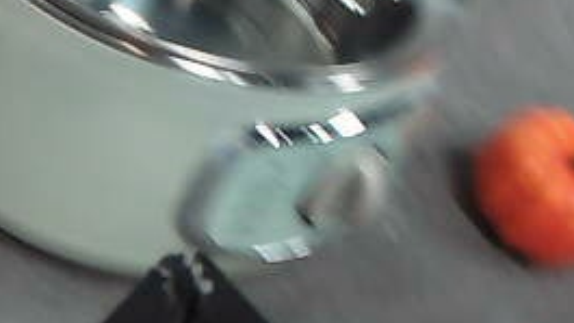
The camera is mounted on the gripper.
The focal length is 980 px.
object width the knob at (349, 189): 3.7 cm.
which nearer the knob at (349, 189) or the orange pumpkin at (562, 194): The knob.
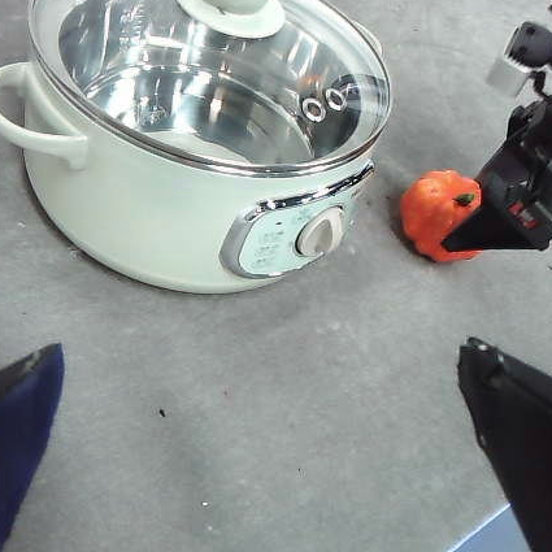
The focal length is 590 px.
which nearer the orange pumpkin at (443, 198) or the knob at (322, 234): The knob.
